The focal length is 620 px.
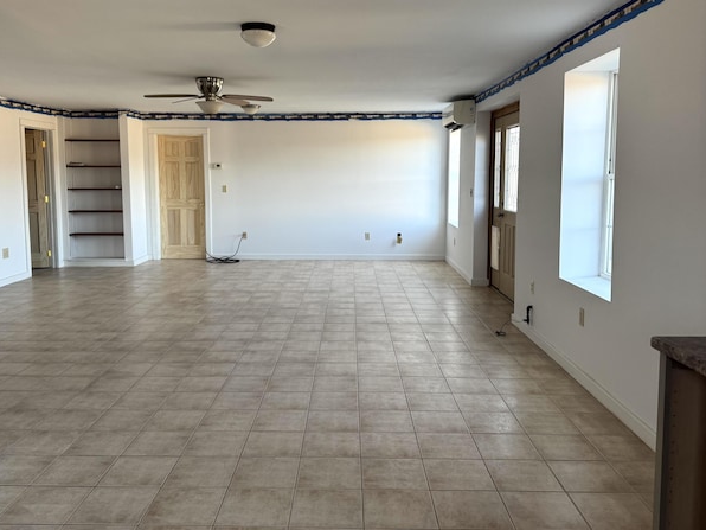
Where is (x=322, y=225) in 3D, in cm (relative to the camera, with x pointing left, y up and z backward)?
(48, 62, -985)

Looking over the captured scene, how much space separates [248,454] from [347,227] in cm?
706

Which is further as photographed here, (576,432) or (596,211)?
(596,211)

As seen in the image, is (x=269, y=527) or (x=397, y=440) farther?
(x=397, y=440)

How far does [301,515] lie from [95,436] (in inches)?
52.3

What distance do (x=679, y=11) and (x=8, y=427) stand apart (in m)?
3.84

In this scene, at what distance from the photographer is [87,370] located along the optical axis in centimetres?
424

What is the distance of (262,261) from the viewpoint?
970cm

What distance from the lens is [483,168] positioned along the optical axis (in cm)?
740

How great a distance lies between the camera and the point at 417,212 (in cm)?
974

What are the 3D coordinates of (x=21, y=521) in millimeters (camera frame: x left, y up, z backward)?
(1252, -967, -2363)

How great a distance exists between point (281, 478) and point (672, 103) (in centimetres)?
243

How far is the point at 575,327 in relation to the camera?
161 inches

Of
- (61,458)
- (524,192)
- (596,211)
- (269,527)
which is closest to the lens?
(269,527)

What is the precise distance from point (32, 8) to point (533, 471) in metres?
3.69

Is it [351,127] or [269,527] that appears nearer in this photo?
[269,527]

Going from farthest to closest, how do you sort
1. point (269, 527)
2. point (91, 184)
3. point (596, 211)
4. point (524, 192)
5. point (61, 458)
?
point (91, 184), point (524, 192), point (596, 211), point (61, 458), point (269, 527)

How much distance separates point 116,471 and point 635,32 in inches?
131

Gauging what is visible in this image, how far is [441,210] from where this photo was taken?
970 cm

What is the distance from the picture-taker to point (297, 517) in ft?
7.86

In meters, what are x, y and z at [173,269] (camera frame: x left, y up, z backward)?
(2.53, -0.07, -8.79)

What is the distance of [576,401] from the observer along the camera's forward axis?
3.64 metres

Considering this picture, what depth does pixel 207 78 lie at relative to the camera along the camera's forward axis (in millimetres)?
5906
